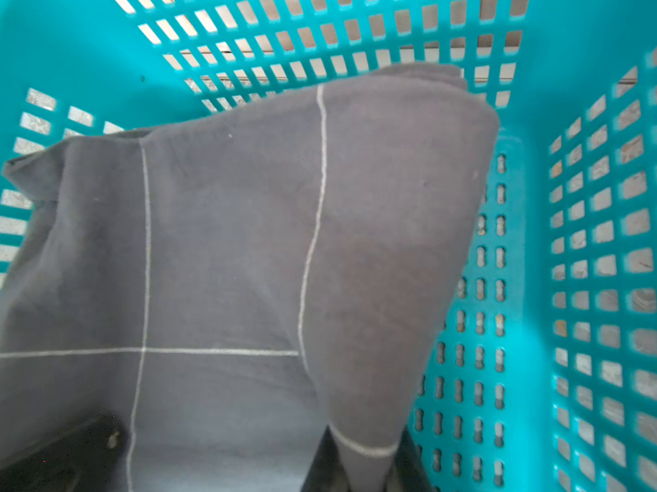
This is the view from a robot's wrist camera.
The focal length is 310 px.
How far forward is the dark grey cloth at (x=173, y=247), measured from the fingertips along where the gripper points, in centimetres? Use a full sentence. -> Only counting the approach direction, the dark grey cloth at (x=173, y=247) is forward of the fingertip plane by 3.4cm.
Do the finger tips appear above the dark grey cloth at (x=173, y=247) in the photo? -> No.
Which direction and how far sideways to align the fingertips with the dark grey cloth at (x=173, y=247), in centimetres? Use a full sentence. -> The side offset from the fingertips to the dark grey cloth at (x=173, y=247) works out to 7.0cm left.
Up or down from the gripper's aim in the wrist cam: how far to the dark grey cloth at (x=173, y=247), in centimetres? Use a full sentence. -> Viewed through the wrist-mounted camera, the dark grey cloth at (x=173, y=247) is displaced vertically from the gripper's boresight by 3.9cm up.
